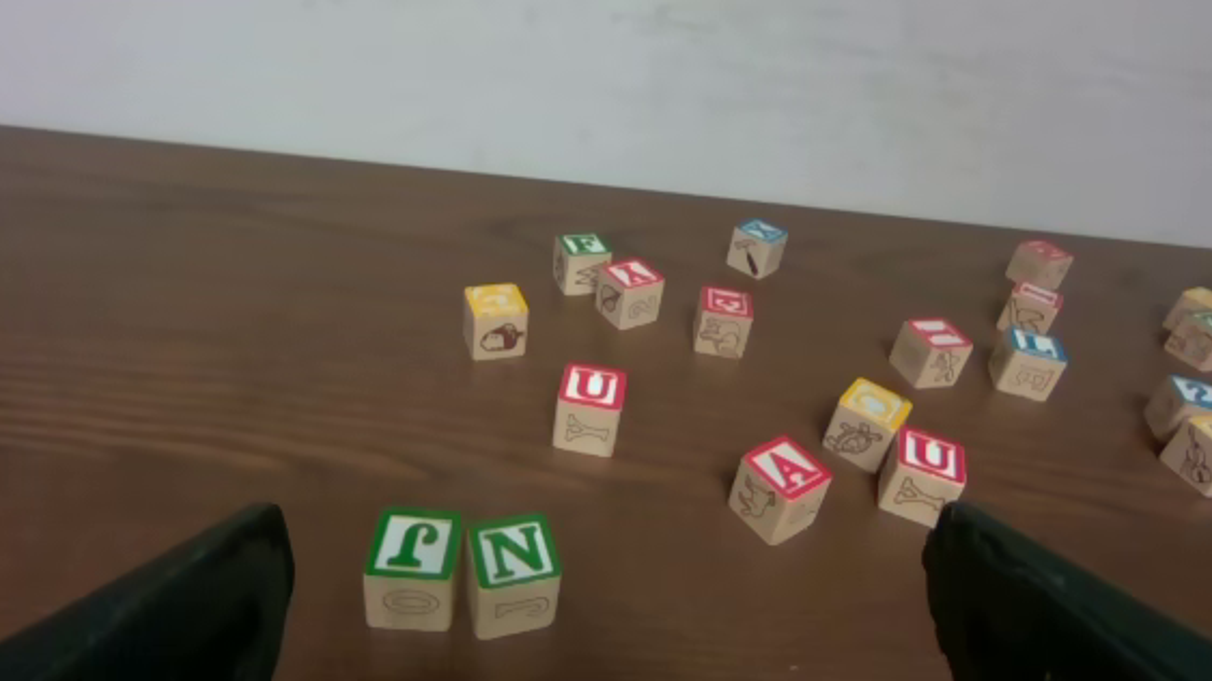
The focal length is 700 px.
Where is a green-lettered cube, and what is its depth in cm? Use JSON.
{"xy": [515, 557], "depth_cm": 25.0}
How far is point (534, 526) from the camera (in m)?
0.262
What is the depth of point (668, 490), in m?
0.326
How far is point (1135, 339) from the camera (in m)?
0.503
